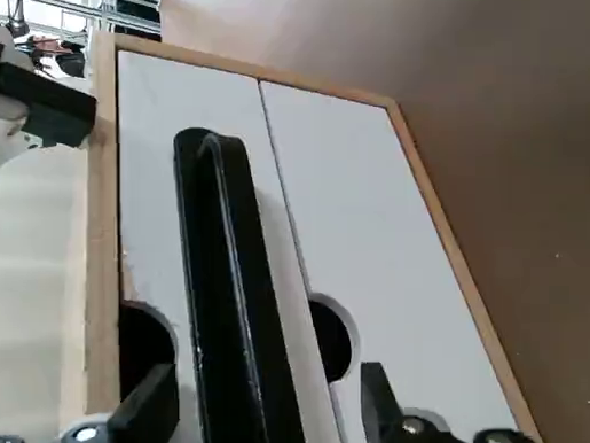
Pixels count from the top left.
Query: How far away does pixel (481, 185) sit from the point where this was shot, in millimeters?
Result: about 263 mm
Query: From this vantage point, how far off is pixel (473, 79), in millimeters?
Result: about 272 mm
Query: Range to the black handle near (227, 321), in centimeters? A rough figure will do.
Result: about 17 cm
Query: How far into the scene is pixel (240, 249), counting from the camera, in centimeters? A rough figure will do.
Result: about 17 cm
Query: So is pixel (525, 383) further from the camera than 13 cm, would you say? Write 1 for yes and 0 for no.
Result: 1
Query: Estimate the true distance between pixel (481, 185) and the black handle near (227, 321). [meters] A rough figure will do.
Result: about 0.18 m
